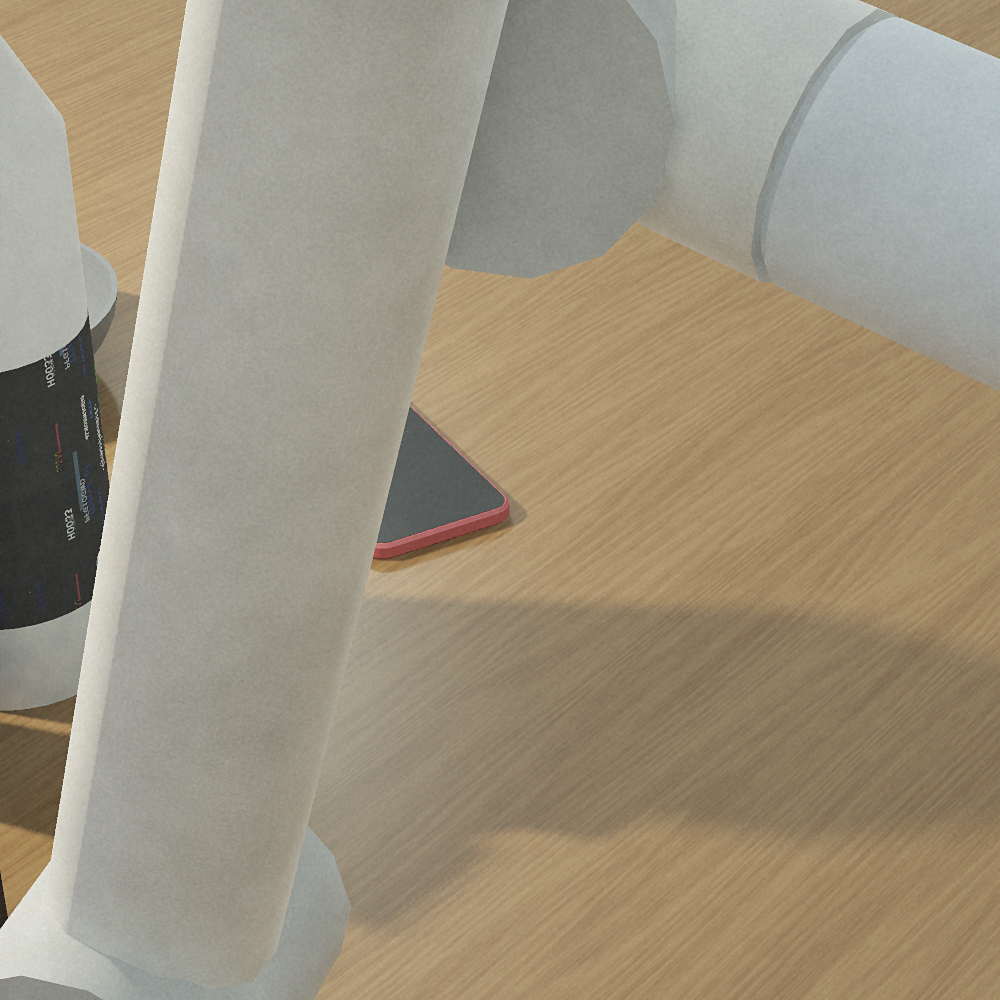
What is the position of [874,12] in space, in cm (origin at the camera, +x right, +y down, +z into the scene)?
(7.6, -9.9, 50.4)

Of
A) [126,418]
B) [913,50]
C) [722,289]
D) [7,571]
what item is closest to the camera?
[913,50]

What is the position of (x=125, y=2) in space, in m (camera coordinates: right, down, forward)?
(-0.248, -0.329, 1.652)

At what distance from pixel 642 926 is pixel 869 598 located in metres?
0.228

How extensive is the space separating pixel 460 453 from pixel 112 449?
16.6 cm

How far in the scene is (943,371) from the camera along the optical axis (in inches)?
48.17

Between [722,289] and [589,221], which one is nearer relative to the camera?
[589,221]

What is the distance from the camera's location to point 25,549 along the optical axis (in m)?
0.969

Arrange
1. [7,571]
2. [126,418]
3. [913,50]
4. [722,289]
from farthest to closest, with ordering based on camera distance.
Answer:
[722,289] → [7,571] → [126,418] → [913,50]

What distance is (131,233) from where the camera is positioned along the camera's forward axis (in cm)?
136.6

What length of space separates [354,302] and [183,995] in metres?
0.204

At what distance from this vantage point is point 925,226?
0.480 meters

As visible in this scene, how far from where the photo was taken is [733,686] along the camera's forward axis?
1.013m

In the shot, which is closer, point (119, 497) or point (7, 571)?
point (119, 497)

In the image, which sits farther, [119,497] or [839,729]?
[839,729]

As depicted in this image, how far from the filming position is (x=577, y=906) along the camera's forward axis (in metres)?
0.904

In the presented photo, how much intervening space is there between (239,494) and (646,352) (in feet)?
2.424

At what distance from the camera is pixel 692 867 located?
921 millimetres

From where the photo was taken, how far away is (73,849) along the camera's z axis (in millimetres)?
602

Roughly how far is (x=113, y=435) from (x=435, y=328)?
181 mm

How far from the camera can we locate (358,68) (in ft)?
1.511

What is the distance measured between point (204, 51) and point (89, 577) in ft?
1.798

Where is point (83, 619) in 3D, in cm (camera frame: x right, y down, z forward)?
(-16.7, 4.8, 100.3)
